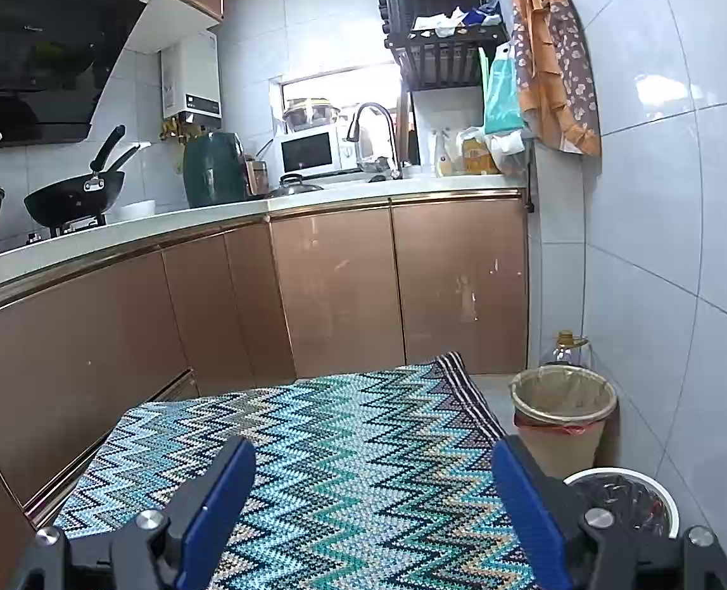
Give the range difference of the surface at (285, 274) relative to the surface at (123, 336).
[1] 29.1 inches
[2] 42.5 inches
1
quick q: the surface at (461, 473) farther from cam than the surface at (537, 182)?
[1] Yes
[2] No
2
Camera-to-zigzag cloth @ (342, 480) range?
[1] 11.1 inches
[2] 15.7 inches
2
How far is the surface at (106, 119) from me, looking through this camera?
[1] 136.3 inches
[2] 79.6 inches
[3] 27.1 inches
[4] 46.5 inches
4
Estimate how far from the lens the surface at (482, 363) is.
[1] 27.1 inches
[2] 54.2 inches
2
